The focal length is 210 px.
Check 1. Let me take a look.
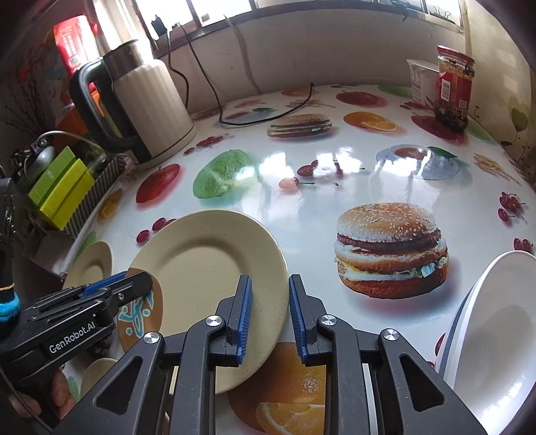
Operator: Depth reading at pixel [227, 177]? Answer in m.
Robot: 0.230
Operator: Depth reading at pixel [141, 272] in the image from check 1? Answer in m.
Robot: 0.144
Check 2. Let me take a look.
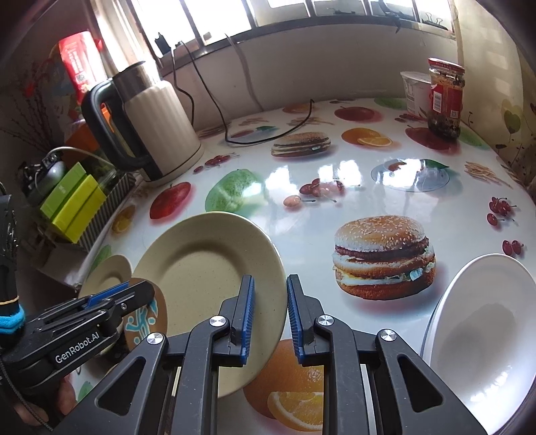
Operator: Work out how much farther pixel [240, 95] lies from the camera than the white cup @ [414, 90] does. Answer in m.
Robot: 0.201
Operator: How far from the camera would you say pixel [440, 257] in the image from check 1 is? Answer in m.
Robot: 0.113
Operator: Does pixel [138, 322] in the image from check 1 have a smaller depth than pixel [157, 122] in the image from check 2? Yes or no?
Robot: yes
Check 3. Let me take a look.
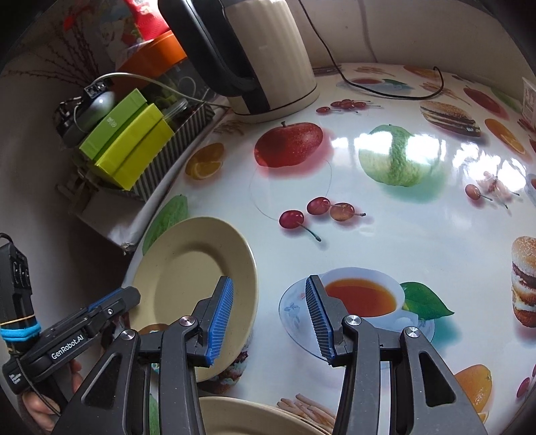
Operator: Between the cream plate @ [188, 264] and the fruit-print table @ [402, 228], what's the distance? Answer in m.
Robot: 0.183
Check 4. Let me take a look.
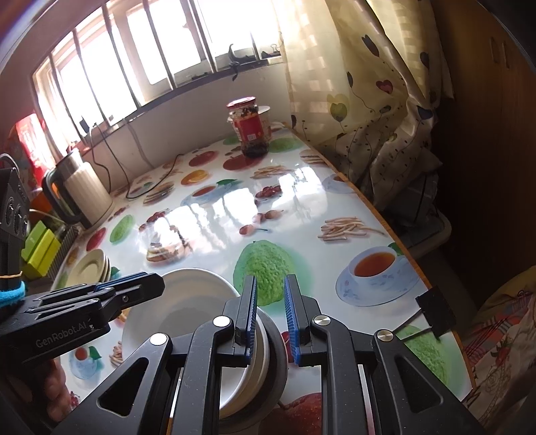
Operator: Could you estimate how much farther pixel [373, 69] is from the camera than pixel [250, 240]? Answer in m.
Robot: 0.108
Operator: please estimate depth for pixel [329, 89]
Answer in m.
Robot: 0.406
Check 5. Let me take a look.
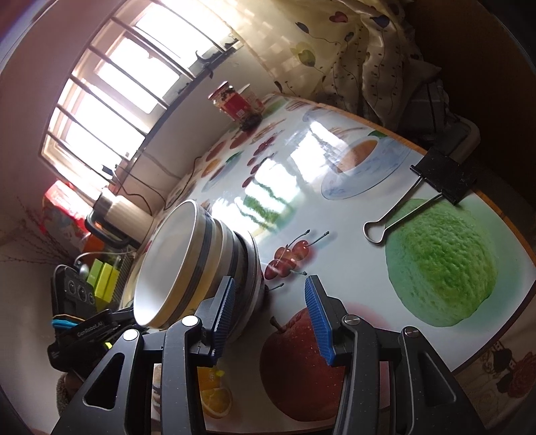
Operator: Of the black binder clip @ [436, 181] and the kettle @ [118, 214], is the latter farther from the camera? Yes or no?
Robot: yes
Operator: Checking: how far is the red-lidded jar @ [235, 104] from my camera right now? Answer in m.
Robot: 0.418
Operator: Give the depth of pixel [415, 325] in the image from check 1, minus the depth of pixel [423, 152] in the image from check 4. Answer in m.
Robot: -0.460
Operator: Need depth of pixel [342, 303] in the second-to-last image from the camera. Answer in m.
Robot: 0.184
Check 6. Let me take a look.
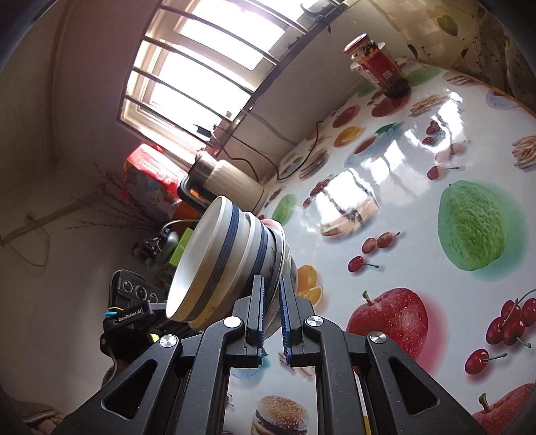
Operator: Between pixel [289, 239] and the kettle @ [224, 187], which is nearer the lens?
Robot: pixel [289, 239]
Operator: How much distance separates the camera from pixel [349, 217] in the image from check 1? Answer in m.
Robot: 0.156
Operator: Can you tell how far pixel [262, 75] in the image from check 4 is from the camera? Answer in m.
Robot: 0.518
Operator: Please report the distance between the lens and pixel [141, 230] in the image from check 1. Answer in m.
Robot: 0.216
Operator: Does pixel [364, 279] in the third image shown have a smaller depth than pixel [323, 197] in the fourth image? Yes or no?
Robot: yes
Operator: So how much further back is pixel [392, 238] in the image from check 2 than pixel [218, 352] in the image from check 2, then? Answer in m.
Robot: 0.094
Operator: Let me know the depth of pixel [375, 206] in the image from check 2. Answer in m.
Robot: 0.187
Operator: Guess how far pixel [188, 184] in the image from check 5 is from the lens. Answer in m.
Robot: 0.596
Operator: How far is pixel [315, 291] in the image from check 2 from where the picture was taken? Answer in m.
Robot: 0.153
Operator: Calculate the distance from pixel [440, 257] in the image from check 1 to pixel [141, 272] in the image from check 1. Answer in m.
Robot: 0.237
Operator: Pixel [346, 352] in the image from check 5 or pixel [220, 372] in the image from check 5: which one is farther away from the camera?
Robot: pixel [220, 372] in the image from check 5
